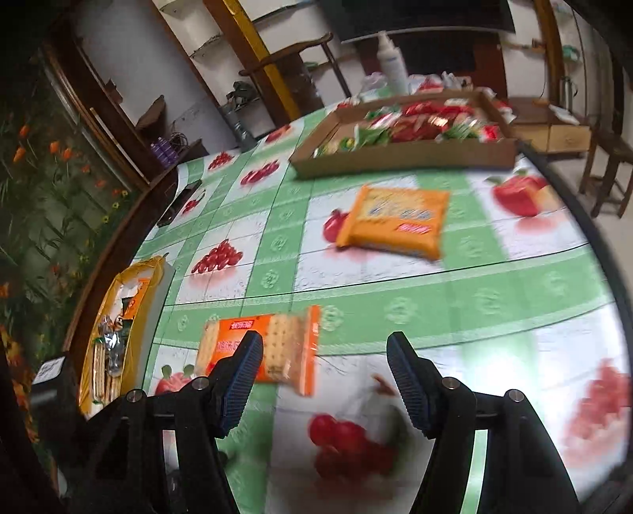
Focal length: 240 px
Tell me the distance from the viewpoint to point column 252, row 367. 98mm
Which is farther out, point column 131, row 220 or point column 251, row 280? point column 131, row 220
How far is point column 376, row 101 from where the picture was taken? 366mm
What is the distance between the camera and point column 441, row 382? 78mm
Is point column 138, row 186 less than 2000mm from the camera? yes
